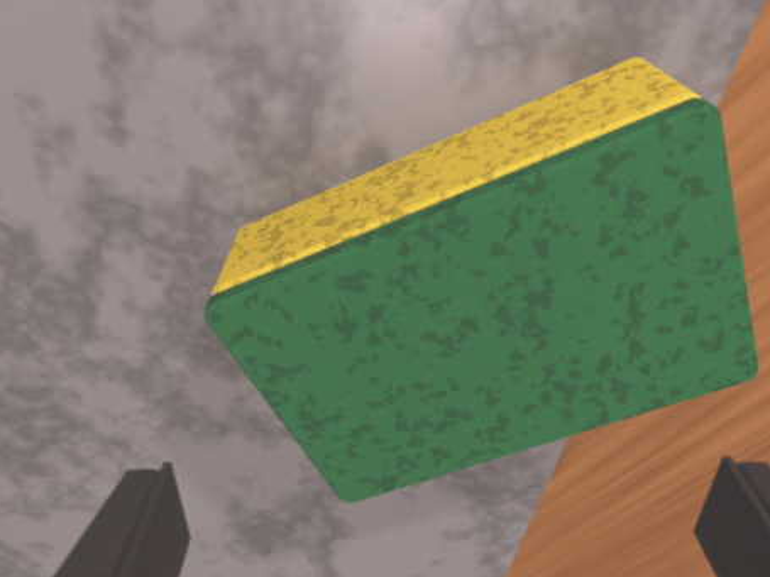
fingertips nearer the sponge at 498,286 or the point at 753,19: The sponge at 498,286.
